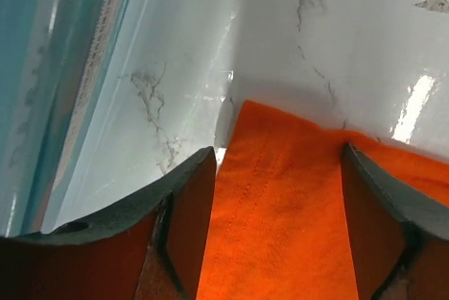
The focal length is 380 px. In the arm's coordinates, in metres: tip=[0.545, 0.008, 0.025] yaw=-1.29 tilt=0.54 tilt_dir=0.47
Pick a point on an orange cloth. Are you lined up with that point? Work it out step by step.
Orange cloth: pixel (278, 274)
Spot straight below the gripper: (277, 150)
Offset right in the picture ≈ -0.001 m
Offset up in the picture ≈ -0.068 m
Picture right, in the arm's axes = (cos(yaw), sin(yaw)) = (cos(-1.29), sin(-1.29)) = (0.277, -0.961)
Picture up, in the arm's axes = (-sin(yaw), cos(yaw)) = (0.961, 0.277)
Move = offset right * picture right + offset up * picture up = -0.001 * (0.277, -0.961) + (-0.068) * (0.961, 0.277) = (-0.066, -0.018) m
Target = tip + move = (0.545, 0.008) + (-0.066, -0.018) = (0.479, -0.010) m
Length of the move = sqrt((-0.066)^2 + (-0.018)^2) = 0.068 m
Lined up (within 0.02 m)? 0.068 >= 0.02, so no
